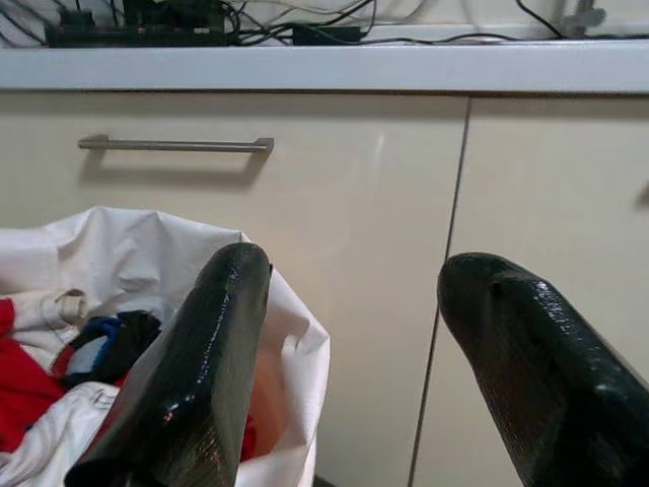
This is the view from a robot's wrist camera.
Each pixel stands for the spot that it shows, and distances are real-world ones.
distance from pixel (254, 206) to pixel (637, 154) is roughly 353 millimeters
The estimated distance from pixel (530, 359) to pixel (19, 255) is 415 millimeters.
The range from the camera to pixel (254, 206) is 426 millimeters.
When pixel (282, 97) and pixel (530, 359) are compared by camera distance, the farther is pixel (282, 97).
